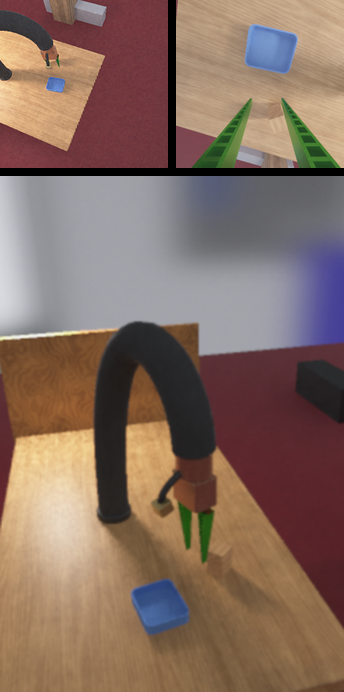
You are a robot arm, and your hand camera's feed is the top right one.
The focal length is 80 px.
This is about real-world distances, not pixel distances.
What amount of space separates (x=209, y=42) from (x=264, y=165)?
1428 millimetres

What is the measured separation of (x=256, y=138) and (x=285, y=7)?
0.37m

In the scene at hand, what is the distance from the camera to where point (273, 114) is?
208 millimetres

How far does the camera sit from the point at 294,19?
18.4 cm

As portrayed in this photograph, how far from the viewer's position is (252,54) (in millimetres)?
210

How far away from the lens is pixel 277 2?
0.18 metres

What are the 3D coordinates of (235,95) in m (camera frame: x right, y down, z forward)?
(-0.068, 0.034, 0.249)

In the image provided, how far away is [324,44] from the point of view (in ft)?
0.63

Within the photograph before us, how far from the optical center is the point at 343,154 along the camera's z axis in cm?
28.2

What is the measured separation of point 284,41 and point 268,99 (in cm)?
15.7

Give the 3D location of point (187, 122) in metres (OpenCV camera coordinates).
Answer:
(-0.230, 0.122, 0.289)

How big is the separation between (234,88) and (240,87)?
0.02 metres

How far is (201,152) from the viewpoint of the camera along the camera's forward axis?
147.8cm

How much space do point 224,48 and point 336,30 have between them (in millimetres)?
266

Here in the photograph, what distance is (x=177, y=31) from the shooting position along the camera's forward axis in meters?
0.21

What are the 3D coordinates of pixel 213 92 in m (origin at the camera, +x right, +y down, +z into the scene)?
(-0.131, 0.023, 0.252)

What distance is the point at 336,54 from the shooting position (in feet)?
0.64
